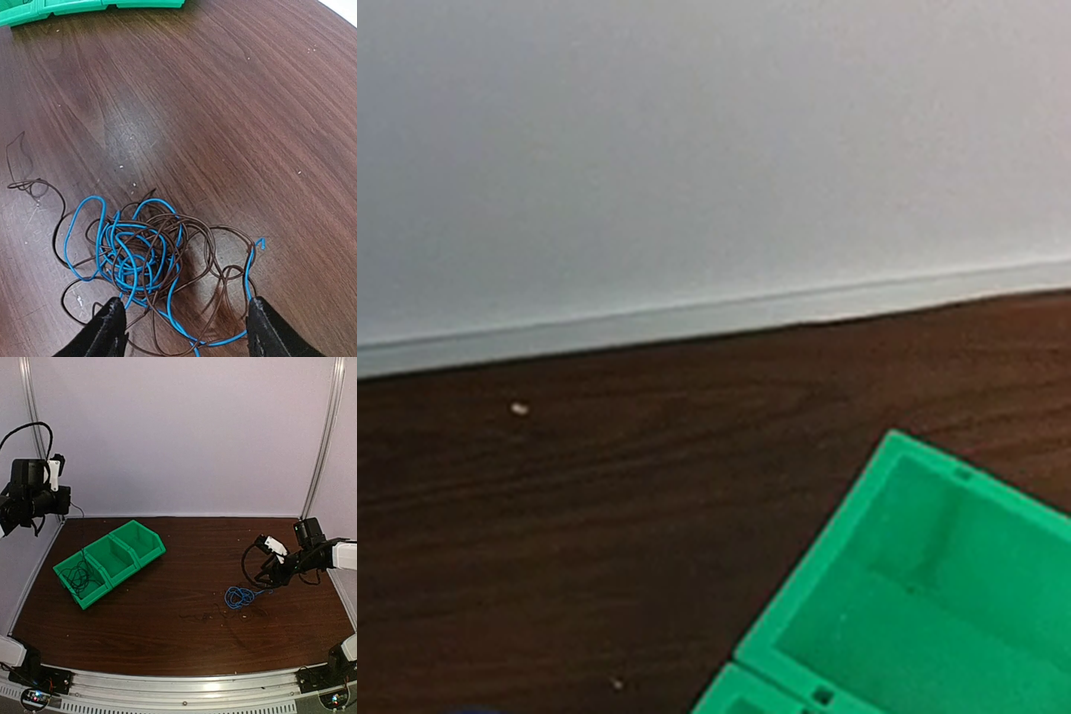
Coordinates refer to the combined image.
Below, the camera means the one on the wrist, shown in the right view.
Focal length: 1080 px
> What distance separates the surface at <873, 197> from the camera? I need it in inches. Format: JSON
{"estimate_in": 22.2}
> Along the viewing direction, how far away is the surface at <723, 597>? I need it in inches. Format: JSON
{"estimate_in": 18.6}
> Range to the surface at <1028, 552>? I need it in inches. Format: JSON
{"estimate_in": 16.5}
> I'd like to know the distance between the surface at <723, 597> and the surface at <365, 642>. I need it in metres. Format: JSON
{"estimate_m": 0.162}
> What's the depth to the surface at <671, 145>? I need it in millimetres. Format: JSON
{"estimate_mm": 517}
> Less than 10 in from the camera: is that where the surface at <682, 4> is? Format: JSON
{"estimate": false}
